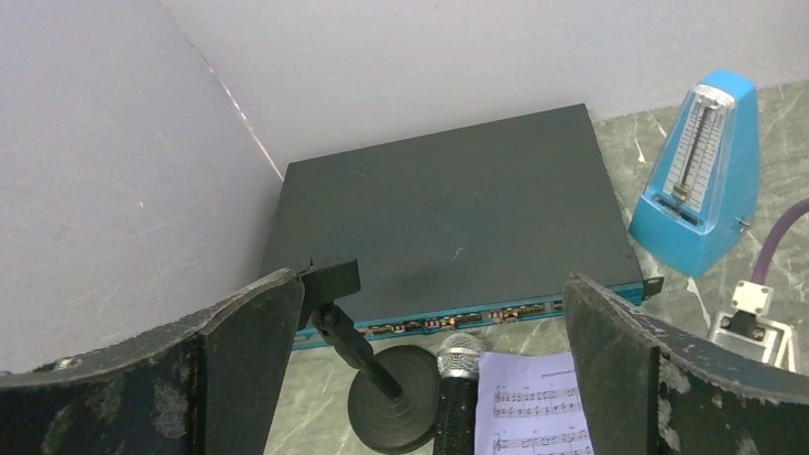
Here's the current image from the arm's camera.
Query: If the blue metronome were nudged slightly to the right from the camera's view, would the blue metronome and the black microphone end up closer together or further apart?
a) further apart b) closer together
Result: a
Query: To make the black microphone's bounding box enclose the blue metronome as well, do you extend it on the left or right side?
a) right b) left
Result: a
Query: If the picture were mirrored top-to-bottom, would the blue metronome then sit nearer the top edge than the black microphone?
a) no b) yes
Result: a
